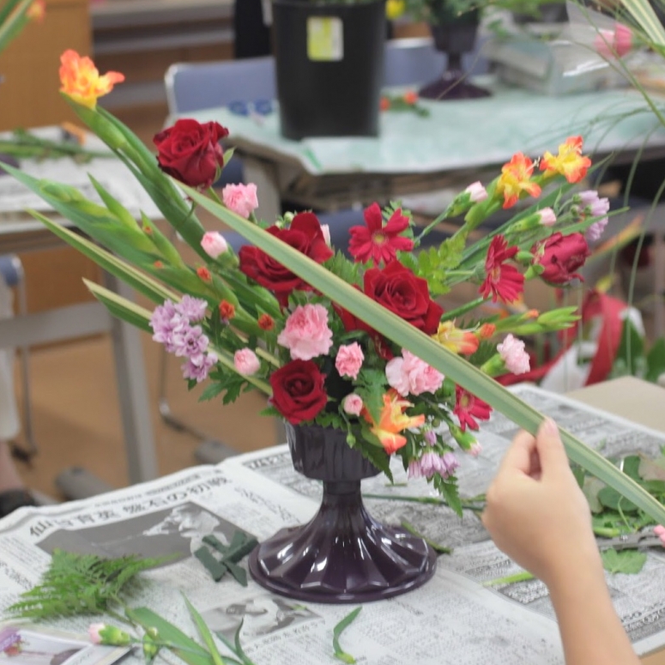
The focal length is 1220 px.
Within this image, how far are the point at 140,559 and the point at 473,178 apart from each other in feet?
5.07

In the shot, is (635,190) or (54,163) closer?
(54,163)

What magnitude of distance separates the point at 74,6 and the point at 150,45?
0.79 metres

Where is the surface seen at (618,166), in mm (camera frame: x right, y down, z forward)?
(741, -432, 3174)

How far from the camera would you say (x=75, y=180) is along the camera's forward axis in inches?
84.3

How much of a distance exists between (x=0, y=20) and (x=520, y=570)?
159cm

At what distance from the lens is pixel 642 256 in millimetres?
3821

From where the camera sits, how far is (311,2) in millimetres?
2263

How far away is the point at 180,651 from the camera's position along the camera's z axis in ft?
2.91

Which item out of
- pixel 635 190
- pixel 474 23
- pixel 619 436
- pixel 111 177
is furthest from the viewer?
pixel 635 190

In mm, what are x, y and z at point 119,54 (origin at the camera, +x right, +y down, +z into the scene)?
(-768, -1004, 4372)

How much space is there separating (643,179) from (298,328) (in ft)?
8.92

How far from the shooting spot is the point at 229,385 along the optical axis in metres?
0.94

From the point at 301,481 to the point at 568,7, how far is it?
58 centimetres

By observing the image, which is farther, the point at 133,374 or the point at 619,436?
the point at 133,374

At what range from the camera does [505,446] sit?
129 cm

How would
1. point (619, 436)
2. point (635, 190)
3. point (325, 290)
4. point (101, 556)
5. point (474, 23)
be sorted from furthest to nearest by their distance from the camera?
point (635, 190)
point (474, 23)
point (619, 436)
point (101, 556)
point (325, 290)

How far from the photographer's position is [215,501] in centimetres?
115

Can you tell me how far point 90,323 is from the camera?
7.39ft

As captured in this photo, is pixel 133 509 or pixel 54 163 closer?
pixel 133 509

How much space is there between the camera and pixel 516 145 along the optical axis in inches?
93.7

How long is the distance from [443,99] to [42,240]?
1.06 m

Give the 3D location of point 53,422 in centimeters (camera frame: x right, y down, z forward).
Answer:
(-71, 23, 307)
